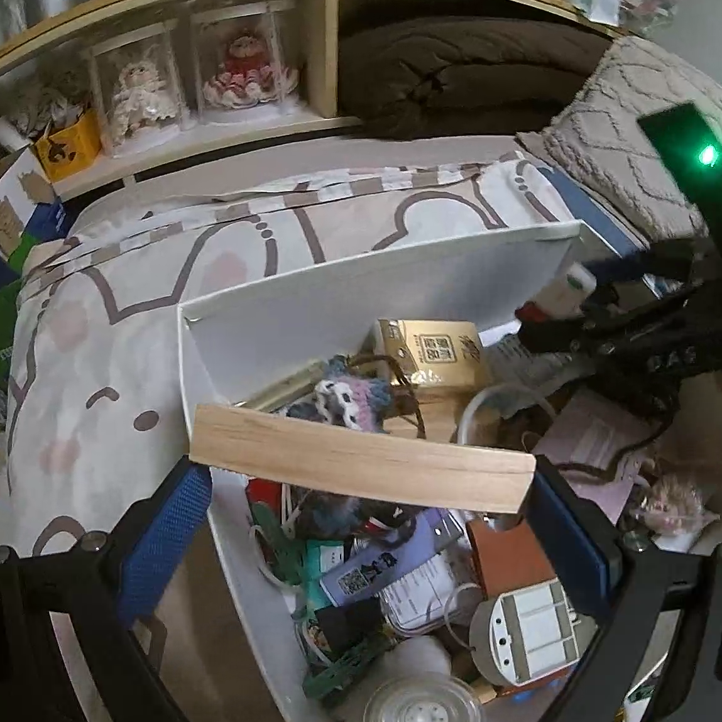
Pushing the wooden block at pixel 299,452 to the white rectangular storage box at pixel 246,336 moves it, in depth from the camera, farther
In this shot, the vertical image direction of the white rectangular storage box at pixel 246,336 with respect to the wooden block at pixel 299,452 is up.
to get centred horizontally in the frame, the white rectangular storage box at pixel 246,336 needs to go right.
